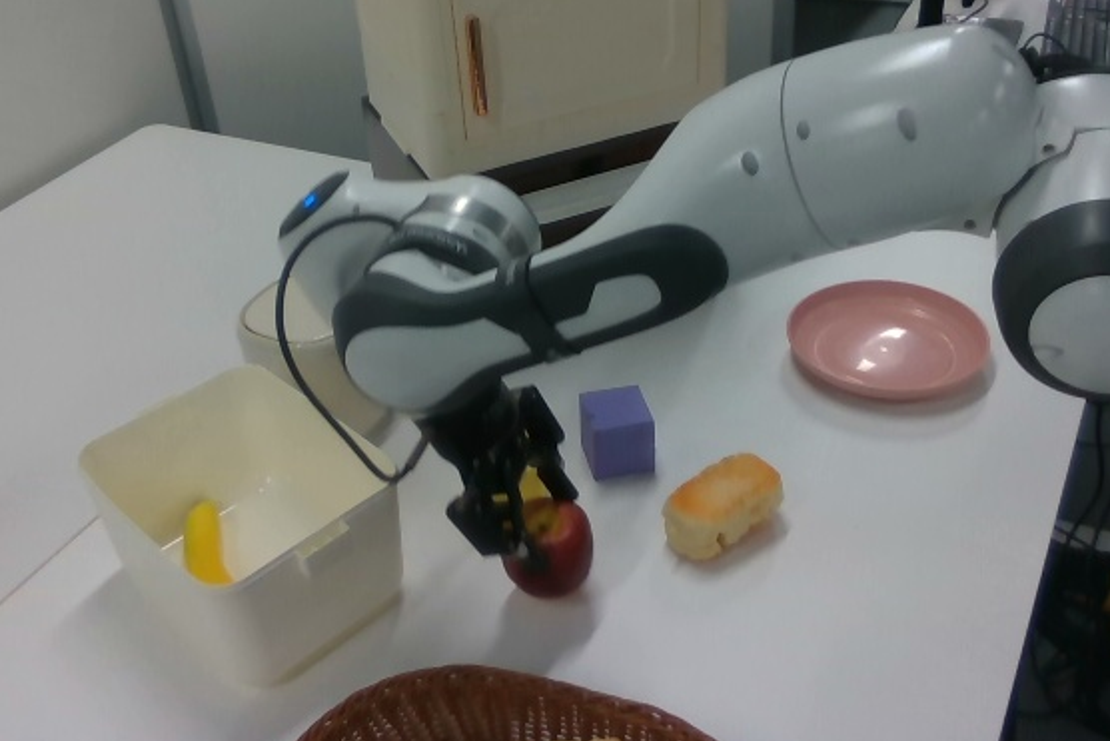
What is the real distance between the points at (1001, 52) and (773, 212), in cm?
13.5
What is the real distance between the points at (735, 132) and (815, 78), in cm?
4.9
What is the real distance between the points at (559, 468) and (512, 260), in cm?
27.4
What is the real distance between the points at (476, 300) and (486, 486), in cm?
26.4
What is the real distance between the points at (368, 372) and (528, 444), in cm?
25.3
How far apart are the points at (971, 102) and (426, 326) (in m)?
0.32
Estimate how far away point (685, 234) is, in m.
0.65
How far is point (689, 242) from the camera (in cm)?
64.7
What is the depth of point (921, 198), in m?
0.61
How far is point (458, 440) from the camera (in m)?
0.90
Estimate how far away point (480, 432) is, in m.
0.90
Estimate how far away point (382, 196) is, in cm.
81.3
